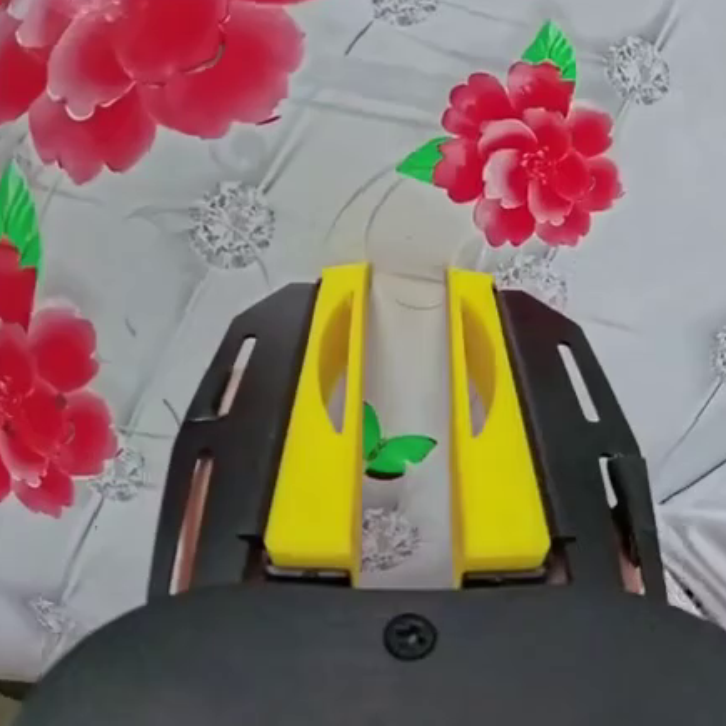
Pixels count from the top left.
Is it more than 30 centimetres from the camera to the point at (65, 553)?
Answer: No
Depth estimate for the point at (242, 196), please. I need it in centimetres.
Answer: Approximately 15.6 centimetres
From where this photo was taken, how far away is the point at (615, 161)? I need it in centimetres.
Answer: Approximately 15.2 centimetres
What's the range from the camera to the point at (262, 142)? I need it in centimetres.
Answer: Approximately 15.1 centimetres
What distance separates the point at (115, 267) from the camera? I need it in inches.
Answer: Approximately 6.4 inches
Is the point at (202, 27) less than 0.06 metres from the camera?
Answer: No
